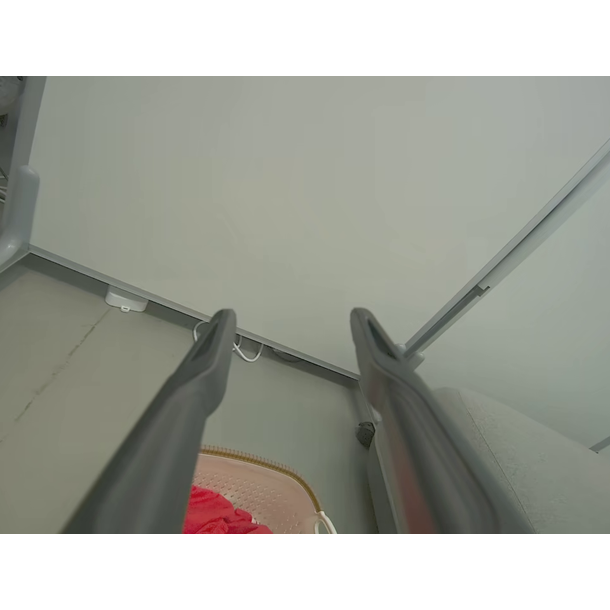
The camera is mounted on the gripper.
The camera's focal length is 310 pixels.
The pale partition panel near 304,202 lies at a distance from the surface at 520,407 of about 1.050 m.
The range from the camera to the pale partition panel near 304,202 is 0.629 m.
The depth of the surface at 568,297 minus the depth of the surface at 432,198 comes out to 0.175 m.
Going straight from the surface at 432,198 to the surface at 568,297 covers 0.520 m.
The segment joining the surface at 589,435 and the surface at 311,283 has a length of 1.350 m.
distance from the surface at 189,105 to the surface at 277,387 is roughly 0.660 m
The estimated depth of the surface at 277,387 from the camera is 0.834 m.
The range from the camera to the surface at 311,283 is 0.744 m.
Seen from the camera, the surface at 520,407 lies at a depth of 1.081 m.
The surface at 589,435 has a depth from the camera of 1.211 m.
